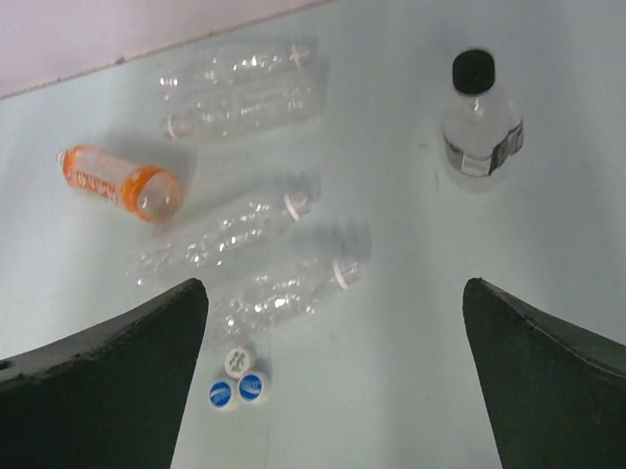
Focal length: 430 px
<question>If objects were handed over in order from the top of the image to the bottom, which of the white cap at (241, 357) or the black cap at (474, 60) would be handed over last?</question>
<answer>the white cap</answer>
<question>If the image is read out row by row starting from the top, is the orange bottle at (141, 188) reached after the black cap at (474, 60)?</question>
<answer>yes</answer>
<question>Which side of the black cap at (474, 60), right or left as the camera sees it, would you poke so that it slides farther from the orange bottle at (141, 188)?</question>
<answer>left</answer>
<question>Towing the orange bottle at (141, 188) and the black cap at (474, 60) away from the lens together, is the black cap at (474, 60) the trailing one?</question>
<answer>yes</answer>
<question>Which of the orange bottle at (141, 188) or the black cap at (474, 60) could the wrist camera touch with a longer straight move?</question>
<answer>the orange bottle</answer>
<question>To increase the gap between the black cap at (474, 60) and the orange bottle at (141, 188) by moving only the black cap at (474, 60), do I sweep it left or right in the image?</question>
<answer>right</answer>
